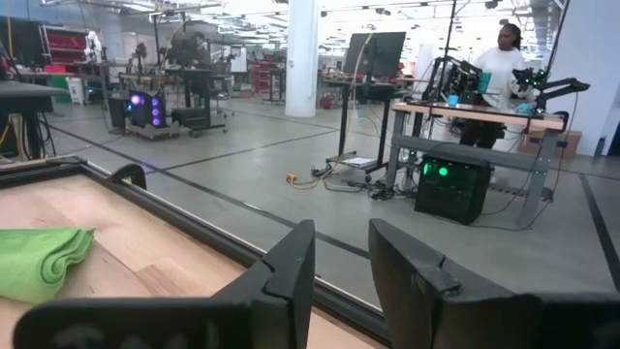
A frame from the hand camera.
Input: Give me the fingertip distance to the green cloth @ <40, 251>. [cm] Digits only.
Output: 40.6
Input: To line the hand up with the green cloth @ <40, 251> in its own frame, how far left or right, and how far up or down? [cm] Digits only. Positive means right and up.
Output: -31.8, -14.9
